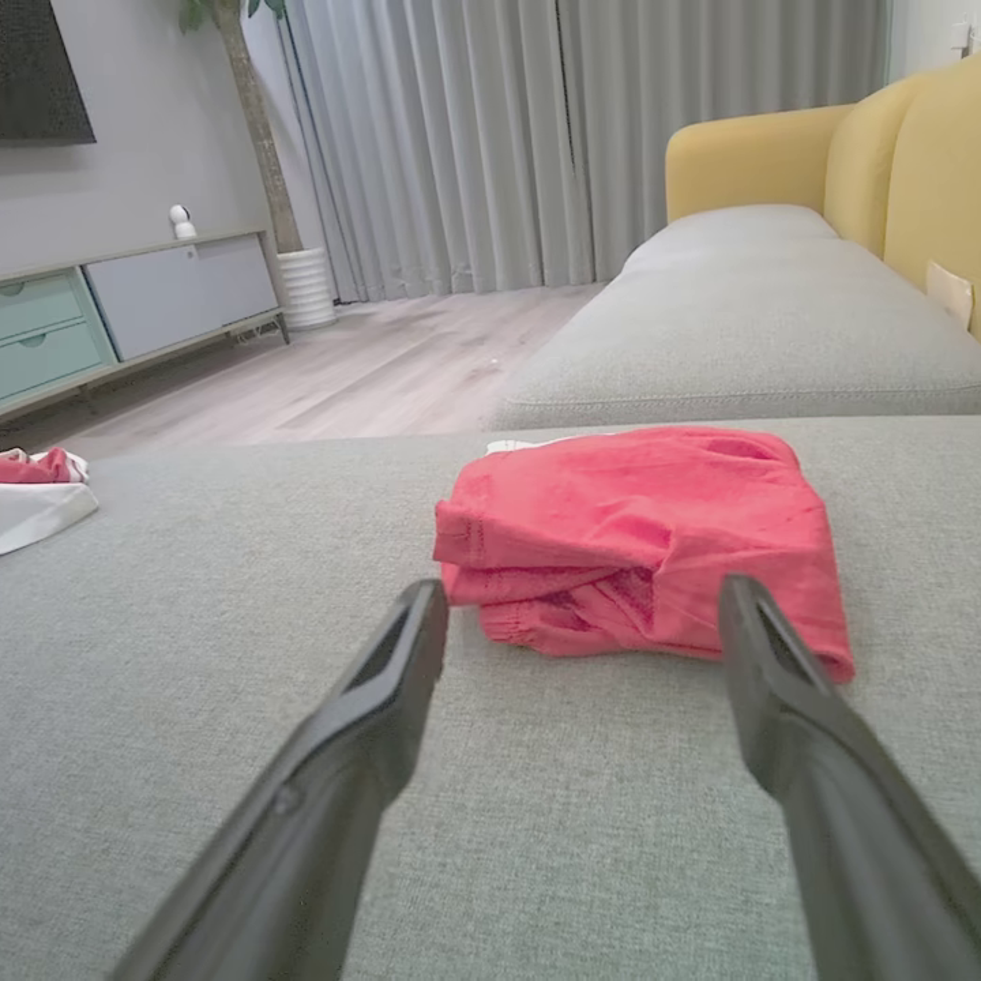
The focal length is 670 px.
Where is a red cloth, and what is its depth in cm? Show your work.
Position in the image: (600, 526)
Opposite edges: (436, 523), (834, 560)
Size in pixels = sqrt((834 - 436)^2 + (560 - 523)^2) = 400 px
Actual size: about 14.4 cm
Depth = focal length * actual size / size in pixels = 670 * 14.4 / 400 = 24.1 cm
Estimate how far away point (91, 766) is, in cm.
24.9
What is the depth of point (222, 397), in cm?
237.8
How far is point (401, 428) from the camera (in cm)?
179.9
